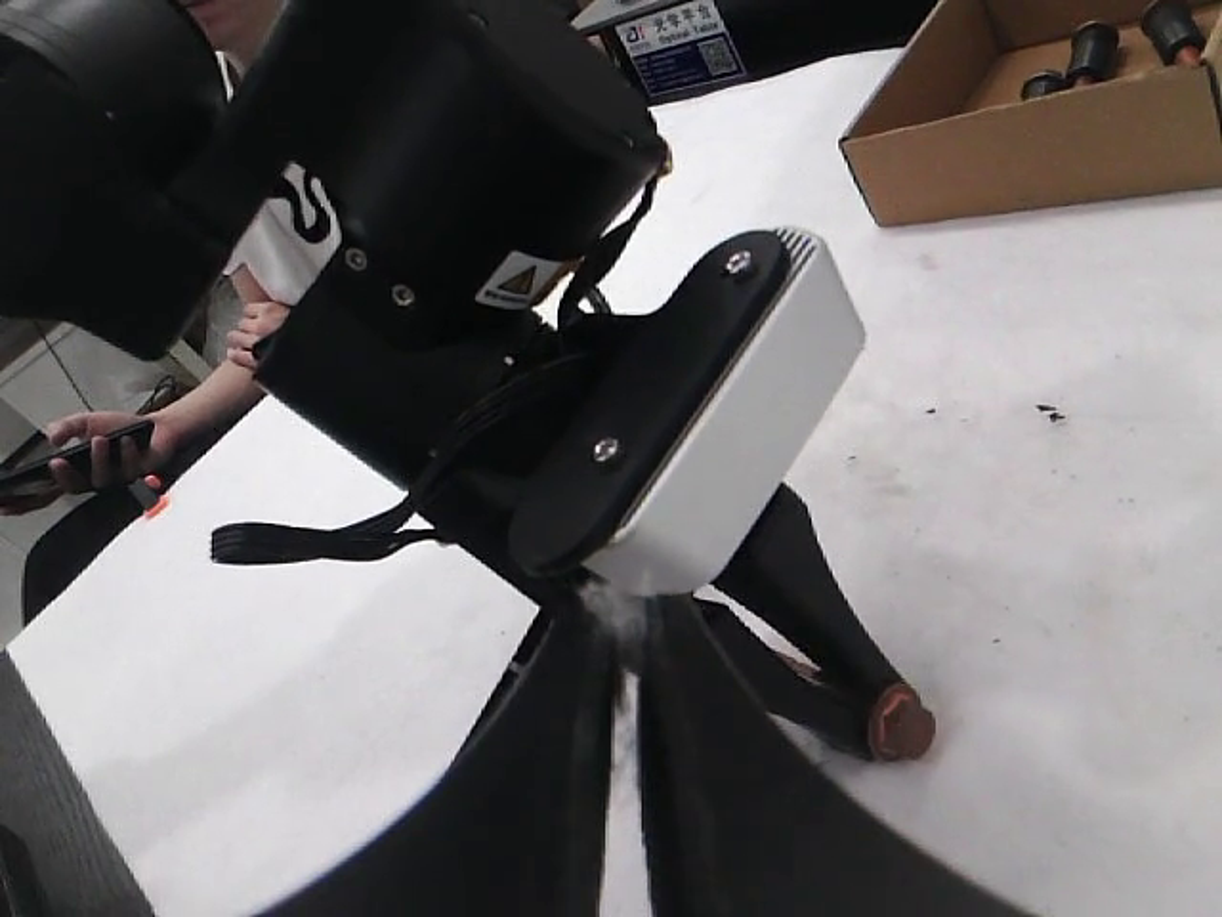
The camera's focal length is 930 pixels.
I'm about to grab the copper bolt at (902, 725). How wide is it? 1.8 centimeters.
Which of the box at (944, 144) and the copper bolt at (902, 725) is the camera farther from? The box.
